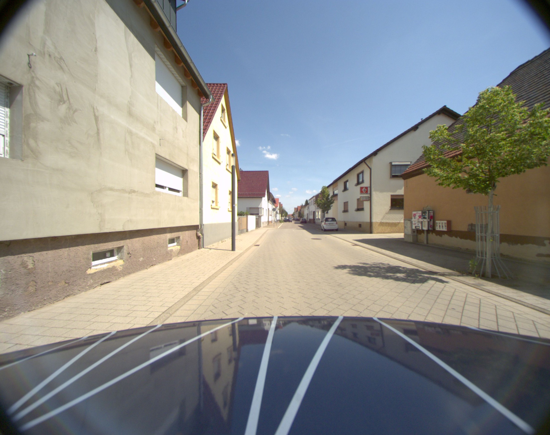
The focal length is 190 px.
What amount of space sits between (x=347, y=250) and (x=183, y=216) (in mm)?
7528

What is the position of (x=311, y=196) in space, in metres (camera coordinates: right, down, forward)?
(10.29, -6.61, 55.88)

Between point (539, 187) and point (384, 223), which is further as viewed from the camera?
point (384, 223)

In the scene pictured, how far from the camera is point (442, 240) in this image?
9.66 metres

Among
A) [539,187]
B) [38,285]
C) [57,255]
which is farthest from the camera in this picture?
[539,187]

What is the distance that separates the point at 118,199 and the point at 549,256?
469 inches

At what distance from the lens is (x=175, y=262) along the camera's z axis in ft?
22.7

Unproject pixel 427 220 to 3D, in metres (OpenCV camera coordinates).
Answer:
(7.90, 0.02, 10.07)

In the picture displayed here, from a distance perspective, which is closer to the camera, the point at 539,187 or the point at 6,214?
the point at 6,214

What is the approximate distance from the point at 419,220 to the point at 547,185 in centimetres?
492

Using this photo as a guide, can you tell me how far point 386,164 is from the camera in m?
17.1

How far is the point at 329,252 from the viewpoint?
8.83 meters

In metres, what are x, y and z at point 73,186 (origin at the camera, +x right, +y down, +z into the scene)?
(-3.67, -0.61, 3.50)

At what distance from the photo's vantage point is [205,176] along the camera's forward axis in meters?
9.85

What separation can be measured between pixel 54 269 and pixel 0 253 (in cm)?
85

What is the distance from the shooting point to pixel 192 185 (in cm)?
802

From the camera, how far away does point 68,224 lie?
11.2 ft

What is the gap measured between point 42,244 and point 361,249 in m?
10.7

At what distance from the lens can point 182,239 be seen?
7.50 meters

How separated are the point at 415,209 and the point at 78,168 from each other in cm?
1446

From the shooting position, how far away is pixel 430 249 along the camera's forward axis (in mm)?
9228

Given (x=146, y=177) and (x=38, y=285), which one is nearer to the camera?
(x=38, y=285)

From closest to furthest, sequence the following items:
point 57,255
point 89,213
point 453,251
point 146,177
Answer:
point 57,255, point 89,213, point 146,177, point 453,251
